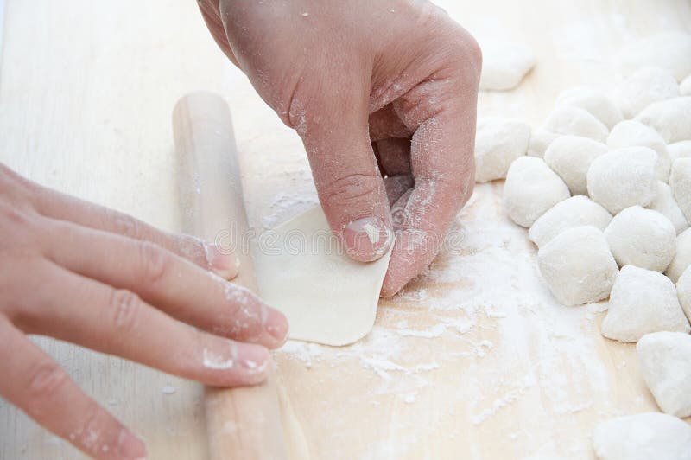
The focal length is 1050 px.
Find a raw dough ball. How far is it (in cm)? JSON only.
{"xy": [578, 265], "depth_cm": 34.0}
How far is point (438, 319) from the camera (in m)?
0.34
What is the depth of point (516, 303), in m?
0.35
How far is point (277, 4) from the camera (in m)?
0.32
